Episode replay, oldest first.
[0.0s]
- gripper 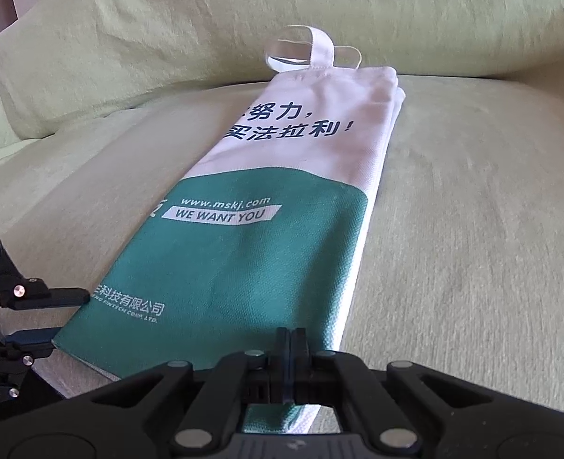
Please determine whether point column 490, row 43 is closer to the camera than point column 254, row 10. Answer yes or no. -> yes
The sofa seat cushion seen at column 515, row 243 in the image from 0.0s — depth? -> 8.9 inches
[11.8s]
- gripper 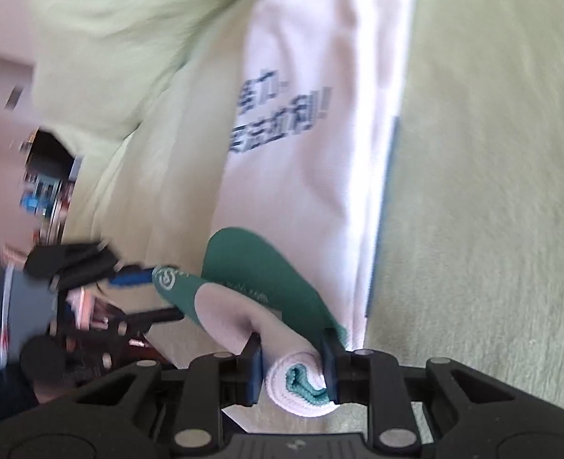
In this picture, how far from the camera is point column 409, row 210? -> 7.6 inches
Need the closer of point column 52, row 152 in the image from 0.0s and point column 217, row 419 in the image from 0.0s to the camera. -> point column 217, row 419 in the image from 0.0s
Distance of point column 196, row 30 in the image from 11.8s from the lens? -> 23.3 inches
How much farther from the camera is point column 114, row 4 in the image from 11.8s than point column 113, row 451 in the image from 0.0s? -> 18.2 inches
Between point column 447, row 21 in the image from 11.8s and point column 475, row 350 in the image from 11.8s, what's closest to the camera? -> point column 475, row 350 in the image from 11.8s
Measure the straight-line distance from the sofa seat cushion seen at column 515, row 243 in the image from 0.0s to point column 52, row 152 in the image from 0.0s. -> 31.3 inches
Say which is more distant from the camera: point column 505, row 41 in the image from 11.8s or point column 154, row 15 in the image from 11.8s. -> point column 154, row 15 in the image from 11.8s
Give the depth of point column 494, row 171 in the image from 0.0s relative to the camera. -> 11.5 inches
